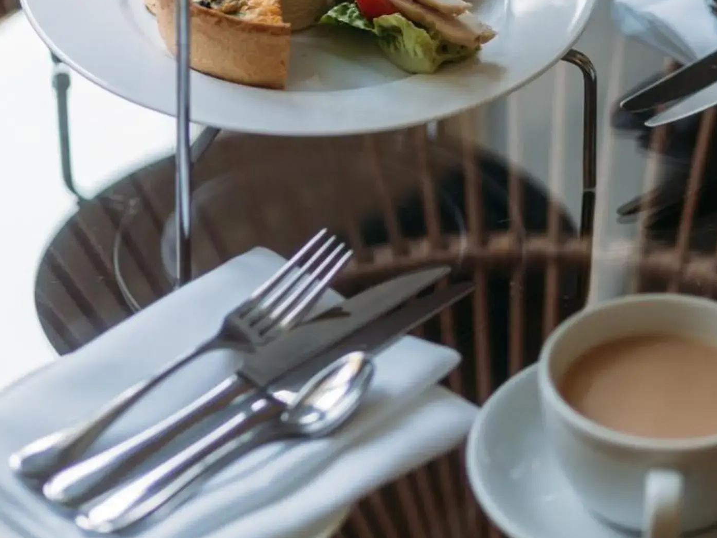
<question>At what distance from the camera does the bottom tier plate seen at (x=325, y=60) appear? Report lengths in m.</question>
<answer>1.28</answer>
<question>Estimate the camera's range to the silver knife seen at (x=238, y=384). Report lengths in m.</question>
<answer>1.14</answer>
